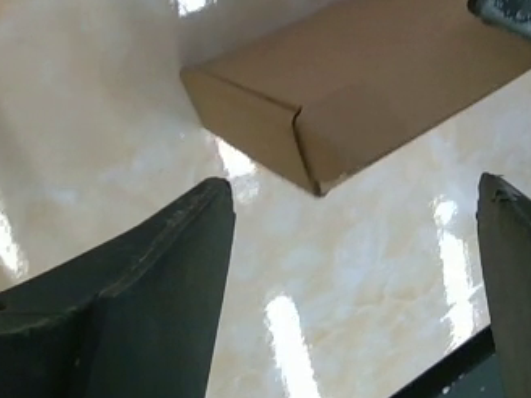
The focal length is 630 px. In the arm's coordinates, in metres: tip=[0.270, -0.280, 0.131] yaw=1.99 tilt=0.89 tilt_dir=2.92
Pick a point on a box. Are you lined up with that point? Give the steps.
Box: at (331, 93)
Spot straight below the gripper: (175, 113)
Gap right in the picture ≈ 0.015 m
Gap up in the picture ≈ 0.017 m
Picture right, in the arm's axes = (cos(yaw), sin(yaw)) = (cos(1.99), sin(1.99)) = (-0.407, 0.913)
Picture up, in the arm's axes = (-sin(yaw), cos(yaw)) = (-0.913, -0.407)
Move = gap right × picture right + gap up × picture up = 0.015 × (-0.407, 0.913) + 0.017 × (-0.913, -0.407) = (-0.022, 0.007) m
Goal = tip + move = (0.270, -0.280) + (-0.022, 0.007) = (0.248, -0.273) m
Distance to move = √((-0.022)² + 0.007²) = 0.023 m
Lined up (within 0.02 m)? 0.023 ≥ 0.02, so no
